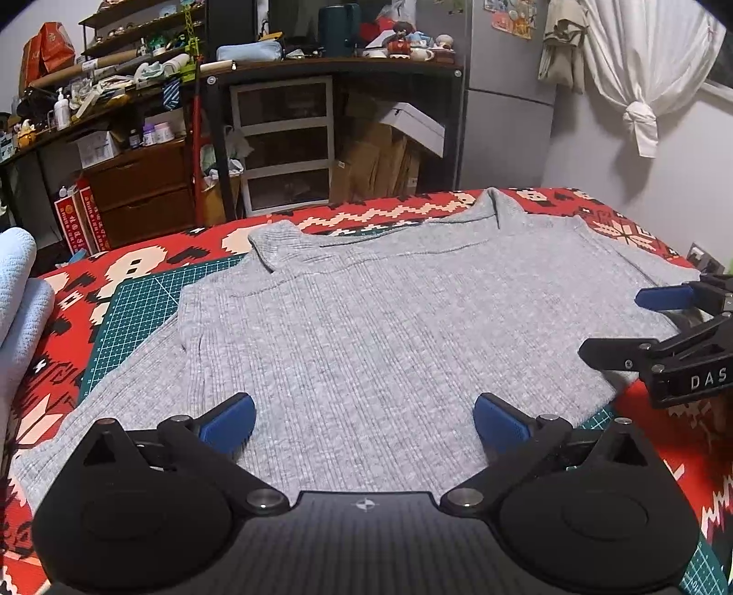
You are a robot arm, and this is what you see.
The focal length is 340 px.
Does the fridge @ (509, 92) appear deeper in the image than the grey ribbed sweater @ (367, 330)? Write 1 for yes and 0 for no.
1
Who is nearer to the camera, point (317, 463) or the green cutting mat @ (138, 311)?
point (317, 463)
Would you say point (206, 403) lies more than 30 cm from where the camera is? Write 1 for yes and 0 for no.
0
